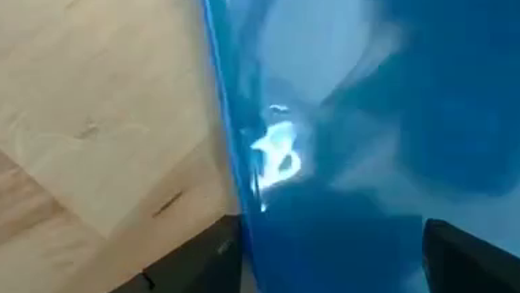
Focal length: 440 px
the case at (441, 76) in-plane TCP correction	1.3 inches to the right, then 1.4 inches up.
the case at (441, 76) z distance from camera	5.0 inches.
